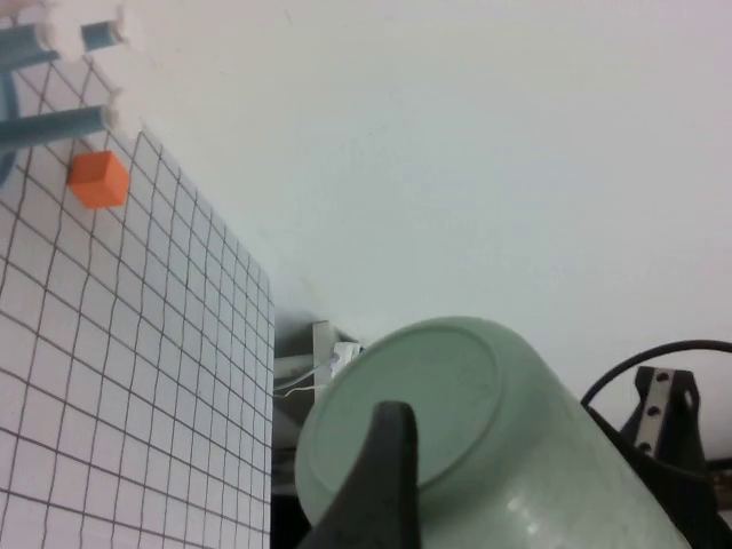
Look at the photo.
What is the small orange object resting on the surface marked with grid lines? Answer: A cube
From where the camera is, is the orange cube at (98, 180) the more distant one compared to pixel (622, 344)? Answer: No
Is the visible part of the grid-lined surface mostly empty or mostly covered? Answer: Empty
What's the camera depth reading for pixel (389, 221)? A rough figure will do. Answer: 656 millimeters
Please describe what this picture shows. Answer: The picture shows a tilted view of a white surface with dark grid lines, holding an orange cube near some blue rods with white ends, while a large pale green rounded object and black mechanical parts appear in the foreground against a plain white background.
